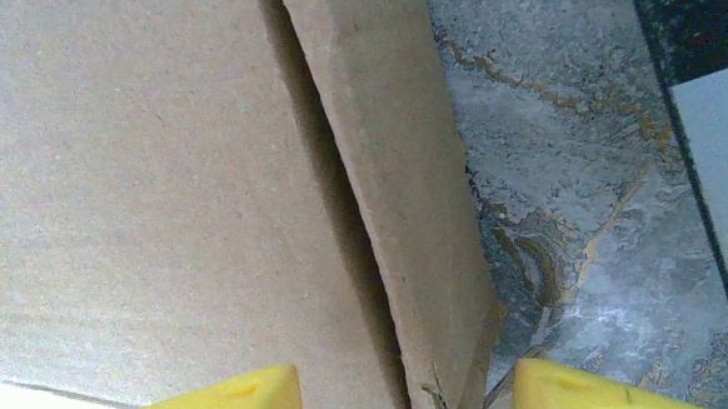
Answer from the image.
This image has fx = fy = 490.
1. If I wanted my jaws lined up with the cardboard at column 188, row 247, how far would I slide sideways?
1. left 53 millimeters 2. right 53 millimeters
1
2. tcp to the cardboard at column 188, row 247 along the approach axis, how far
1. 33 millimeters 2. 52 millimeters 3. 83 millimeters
1
